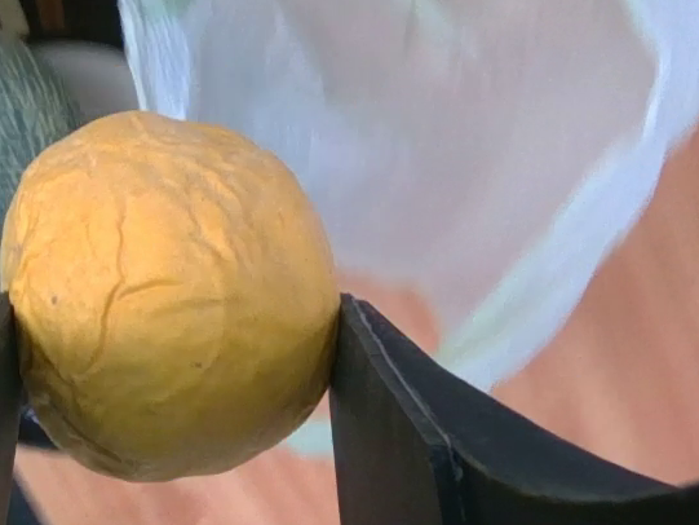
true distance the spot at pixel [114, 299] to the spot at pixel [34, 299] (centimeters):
1.5
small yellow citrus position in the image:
[172, 290]
